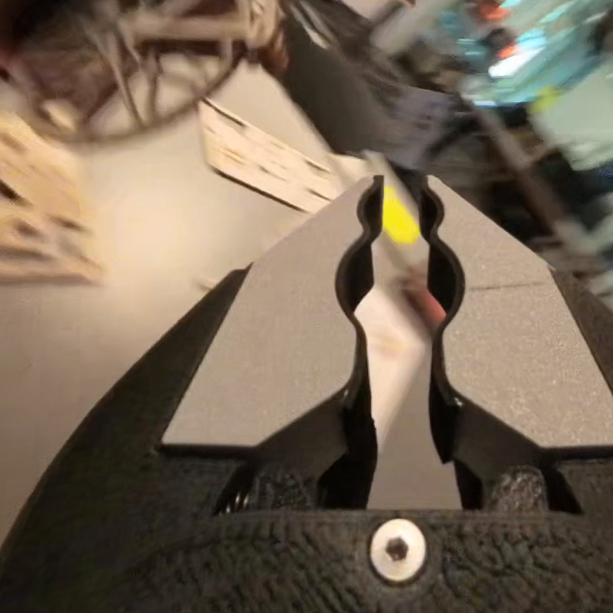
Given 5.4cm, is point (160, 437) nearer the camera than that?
no
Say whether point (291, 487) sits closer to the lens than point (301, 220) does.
yes
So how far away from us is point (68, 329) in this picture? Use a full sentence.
From the lens, point (68, 329) is about 25.1cm away.
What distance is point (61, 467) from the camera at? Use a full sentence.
The image puts point (61, 467) at a depth of 7.5cm.
